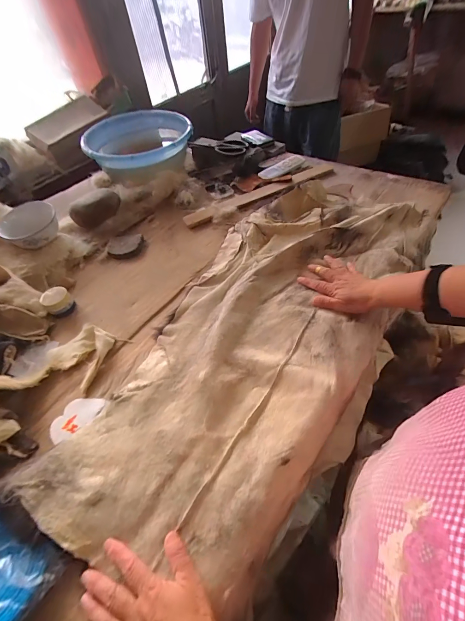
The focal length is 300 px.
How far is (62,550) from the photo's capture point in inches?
14.20

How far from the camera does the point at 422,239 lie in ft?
2.201

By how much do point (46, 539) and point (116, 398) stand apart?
0.621ft

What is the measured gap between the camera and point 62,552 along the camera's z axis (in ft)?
1.188

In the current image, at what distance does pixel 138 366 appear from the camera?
54.3cm

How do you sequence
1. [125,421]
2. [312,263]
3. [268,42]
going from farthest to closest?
[268,42]
[312,263]
[125,421]

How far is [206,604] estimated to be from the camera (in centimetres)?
30.4

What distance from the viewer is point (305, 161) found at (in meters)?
0.968

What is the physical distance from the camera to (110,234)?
82.2cm

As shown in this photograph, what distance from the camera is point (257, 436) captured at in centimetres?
42.2

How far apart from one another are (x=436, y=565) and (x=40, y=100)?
1.720 metres

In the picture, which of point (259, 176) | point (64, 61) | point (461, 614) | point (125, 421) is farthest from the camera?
point (64, 61)

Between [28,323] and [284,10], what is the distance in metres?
1.587

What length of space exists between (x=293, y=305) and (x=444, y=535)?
0.413 meters

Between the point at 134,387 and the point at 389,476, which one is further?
the point at 134,387

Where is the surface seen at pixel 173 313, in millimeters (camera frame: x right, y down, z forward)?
(-118, 6, 600)

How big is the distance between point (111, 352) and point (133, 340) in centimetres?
4.5

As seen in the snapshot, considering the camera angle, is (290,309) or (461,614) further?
(290,309)

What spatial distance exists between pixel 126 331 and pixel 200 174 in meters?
0.614

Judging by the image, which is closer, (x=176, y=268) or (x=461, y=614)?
(x=461, y=614)

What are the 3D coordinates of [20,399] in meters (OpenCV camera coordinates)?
(-0.359, 0.151, 0.508)

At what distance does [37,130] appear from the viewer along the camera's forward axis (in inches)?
42.53

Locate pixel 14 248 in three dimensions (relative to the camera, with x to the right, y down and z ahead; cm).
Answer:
(-53.0, -15.1, 73.1)
